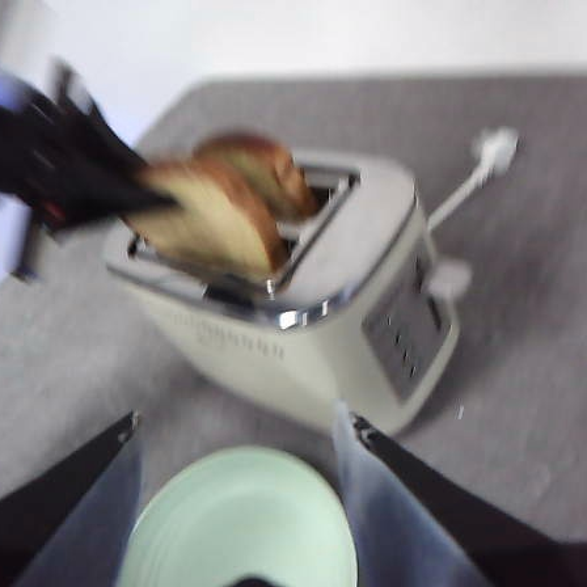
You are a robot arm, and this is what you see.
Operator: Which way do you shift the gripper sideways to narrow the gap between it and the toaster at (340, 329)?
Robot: Right.
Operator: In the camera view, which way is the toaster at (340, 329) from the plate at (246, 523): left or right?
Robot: Right.
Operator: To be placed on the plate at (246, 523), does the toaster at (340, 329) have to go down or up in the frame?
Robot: Down.
